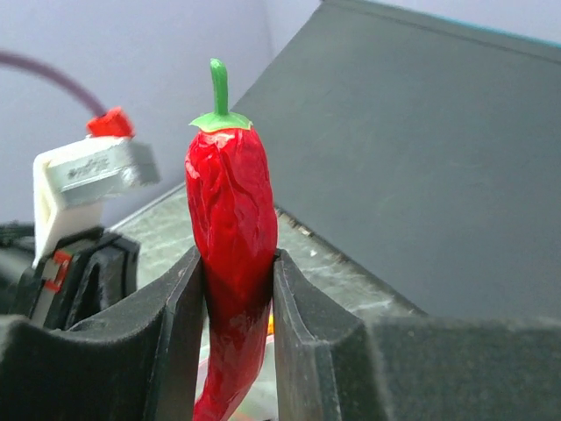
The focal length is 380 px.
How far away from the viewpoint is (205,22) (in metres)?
0.737

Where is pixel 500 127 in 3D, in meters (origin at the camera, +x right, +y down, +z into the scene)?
(0.206, -0.078, 0.370)

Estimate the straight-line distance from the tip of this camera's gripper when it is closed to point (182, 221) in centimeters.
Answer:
63.2

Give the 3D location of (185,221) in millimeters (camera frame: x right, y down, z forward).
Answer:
(-192, 22, 753)

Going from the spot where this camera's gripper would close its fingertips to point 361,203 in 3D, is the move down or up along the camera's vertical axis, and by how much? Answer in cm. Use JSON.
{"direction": "up", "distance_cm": 2.6}

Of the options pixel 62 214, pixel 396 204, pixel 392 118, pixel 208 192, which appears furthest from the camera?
pixel 392 118

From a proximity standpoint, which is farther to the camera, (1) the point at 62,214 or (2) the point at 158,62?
(2) the point at 158,62

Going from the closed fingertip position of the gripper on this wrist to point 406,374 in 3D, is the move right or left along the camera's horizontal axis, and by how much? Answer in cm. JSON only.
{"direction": "right", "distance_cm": 2.7}

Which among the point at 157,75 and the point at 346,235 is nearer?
the point at 346,235

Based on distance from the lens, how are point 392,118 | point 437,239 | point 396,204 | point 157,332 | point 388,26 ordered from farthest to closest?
point 388,26, point 392,118, point 396,204, point 437,239, point 157,332

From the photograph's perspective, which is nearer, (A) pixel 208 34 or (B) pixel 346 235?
(B) pixel 346 235

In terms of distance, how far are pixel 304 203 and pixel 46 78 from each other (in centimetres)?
49.2

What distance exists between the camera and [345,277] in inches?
24.63

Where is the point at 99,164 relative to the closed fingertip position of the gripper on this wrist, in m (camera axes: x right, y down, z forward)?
(-0.066, -0.039, 0.019)

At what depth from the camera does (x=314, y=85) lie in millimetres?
472

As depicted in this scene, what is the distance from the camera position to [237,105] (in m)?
0.505

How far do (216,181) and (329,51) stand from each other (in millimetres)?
426

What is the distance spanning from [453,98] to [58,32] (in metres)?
0.580

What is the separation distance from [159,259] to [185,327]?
63.8 centimetres

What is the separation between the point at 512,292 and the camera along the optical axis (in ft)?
1.025

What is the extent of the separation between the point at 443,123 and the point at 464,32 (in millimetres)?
117

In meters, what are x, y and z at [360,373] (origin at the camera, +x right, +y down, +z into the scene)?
(0.007, 0.015, 0.035)

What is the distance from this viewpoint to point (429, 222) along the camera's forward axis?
35.7cm

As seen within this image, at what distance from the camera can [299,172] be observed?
1.407 ft

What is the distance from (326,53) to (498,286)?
332 mm

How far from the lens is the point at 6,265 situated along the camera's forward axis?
19.0cm

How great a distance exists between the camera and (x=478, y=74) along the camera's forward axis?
15.75 inches
